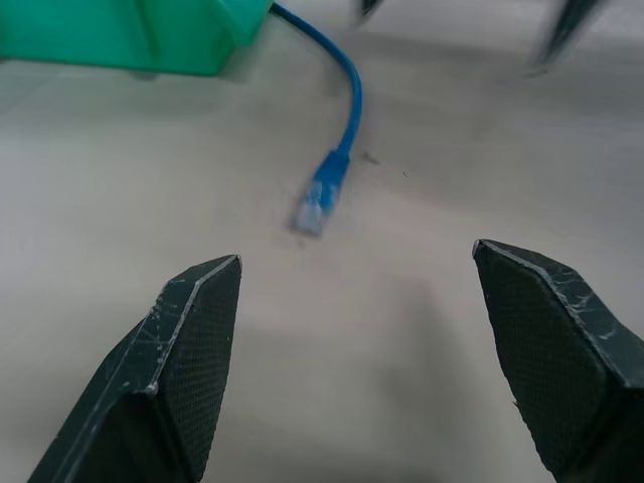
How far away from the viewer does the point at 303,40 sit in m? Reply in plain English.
The distance between the lens and the point at 303,40 is 0.232 m.
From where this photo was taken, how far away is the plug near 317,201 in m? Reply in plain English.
The camera sees the plug near 317,201 at a depth of 0.148 m.
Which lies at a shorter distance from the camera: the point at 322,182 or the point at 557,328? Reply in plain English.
In the depth comparison of the point at 322,182 and the point at 557,328, the closer one is the point at 557,328.
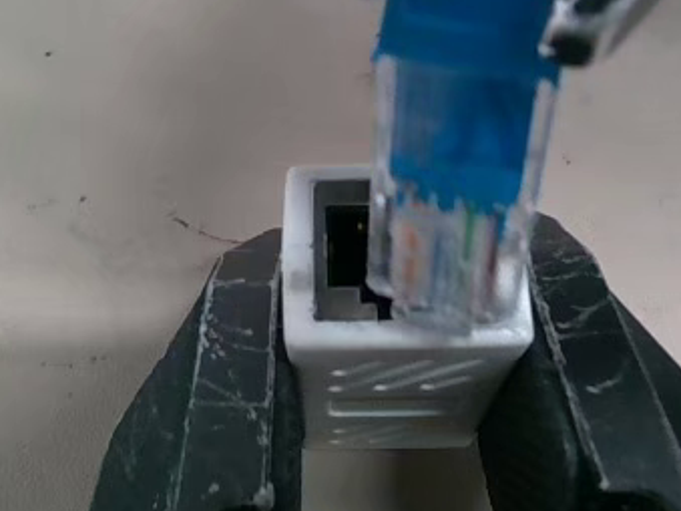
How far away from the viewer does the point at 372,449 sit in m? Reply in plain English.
The distance between the lens and the point at 372,449 is 0.090 m.
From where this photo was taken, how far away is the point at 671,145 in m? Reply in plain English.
The camera sees the point at 671,145 at a depth of 0.118 m.
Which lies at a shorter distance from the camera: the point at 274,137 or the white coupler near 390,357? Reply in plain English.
In the depth comparison of the point at 274,137 and the white coupler near 390,357, the closer one is the white coupler near 390,357.
